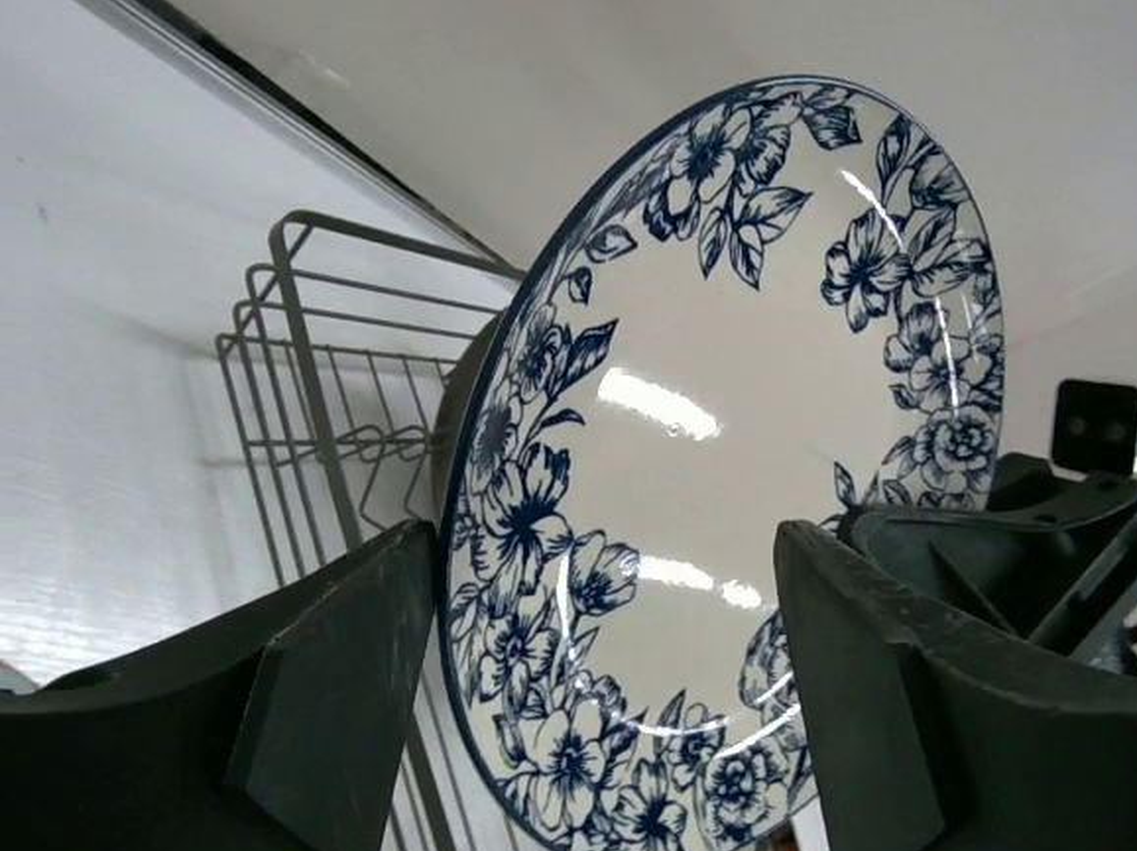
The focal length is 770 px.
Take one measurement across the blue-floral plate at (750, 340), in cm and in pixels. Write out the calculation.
True size ≈ 19.9 cm
Opposite edges: (510, 812), (911, 118)
Size in pixels = √((911 - 510)² + (812 - 118)²) = 802 px
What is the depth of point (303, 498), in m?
0.435
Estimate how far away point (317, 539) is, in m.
0.432
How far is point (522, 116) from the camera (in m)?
0.597
